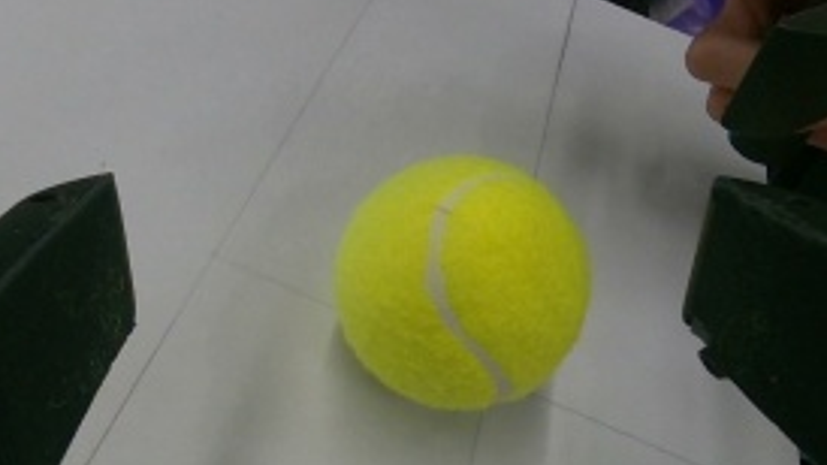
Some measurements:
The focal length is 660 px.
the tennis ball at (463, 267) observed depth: 14.4 cm
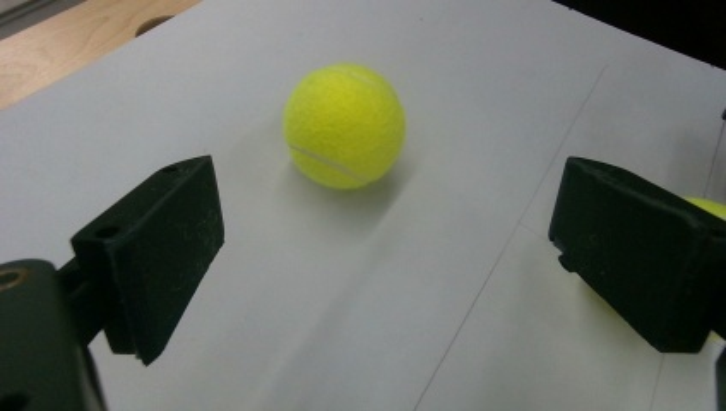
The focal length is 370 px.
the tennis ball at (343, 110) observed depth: 17.3 cm
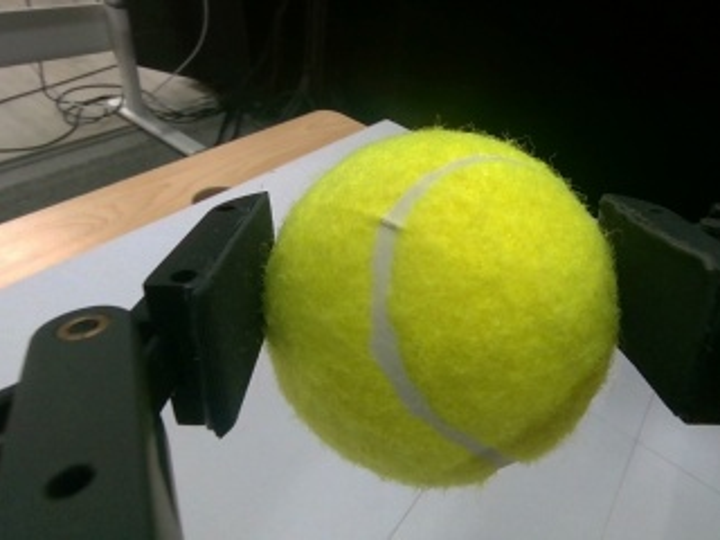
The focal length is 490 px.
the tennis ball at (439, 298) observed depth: 7.6 cm
